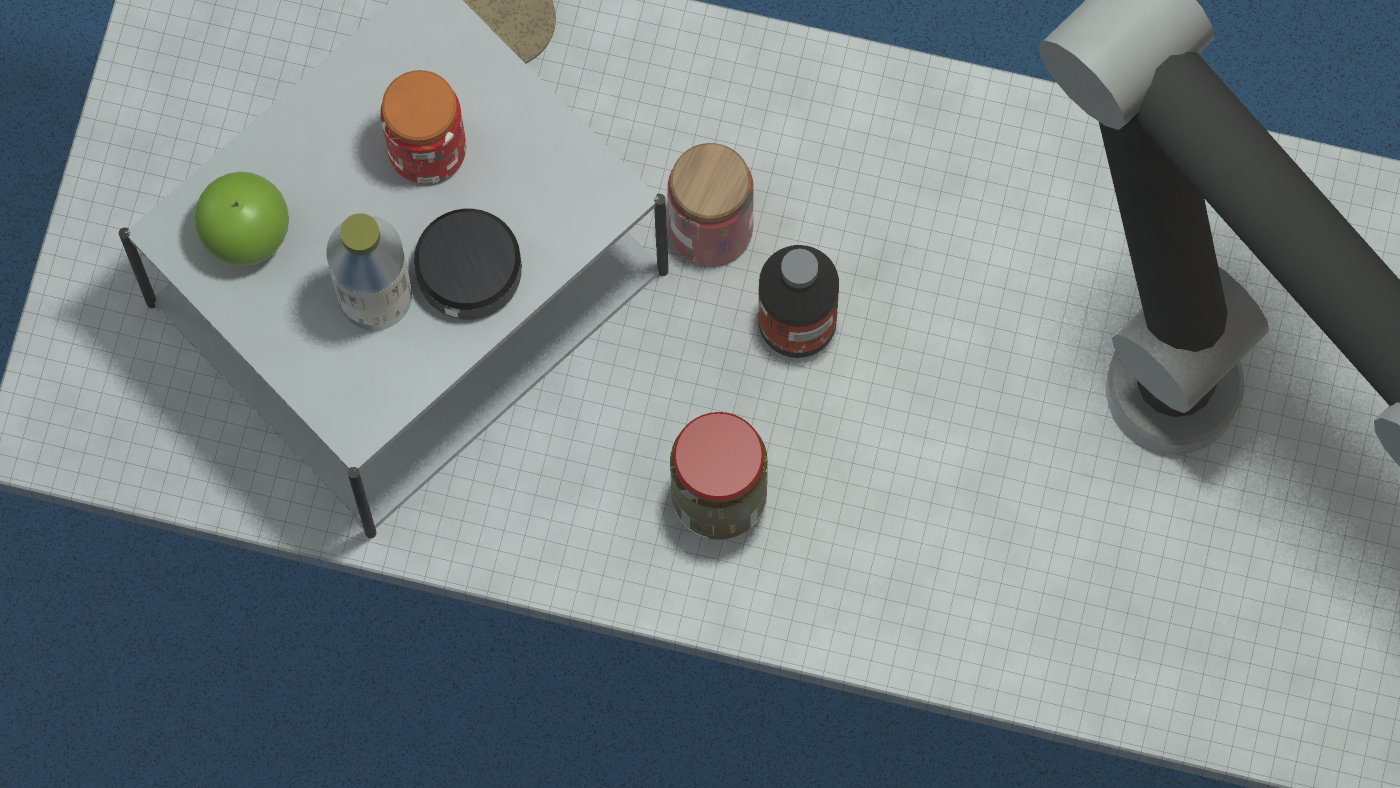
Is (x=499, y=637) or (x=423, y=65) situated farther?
(x=499, y=637)

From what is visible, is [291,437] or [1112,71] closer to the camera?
[1112,71]

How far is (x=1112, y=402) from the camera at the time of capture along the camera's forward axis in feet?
13.095

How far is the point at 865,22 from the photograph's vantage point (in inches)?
195.77

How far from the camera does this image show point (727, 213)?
12.923 ft

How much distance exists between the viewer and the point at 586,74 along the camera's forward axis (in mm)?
4106

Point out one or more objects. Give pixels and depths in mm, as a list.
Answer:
- jar (423,127): 3777 mm

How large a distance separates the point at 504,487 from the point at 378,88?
1.170 feet

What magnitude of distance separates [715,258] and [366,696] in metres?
0.919

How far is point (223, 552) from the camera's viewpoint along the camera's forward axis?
481.8cm

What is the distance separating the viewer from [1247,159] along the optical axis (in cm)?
343.6

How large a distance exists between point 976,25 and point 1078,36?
1550 millimetres

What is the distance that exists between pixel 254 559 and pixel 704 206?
1.037 meters

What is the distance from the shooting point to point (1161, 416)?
3.981 meters

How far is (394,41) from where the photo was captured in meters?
3.913

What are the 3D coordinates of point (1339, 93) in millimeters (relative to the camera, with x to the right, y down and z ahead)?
(660, -310, 4947)

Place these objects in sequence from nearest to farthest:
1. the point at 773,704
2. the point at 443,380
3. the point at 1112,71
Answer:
the point at 1112,71, the point at 443,380, the point at 773,704

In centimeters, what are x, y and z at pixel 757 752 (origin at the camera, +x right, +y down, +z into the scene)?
(5.7, 35.6, 475.7)
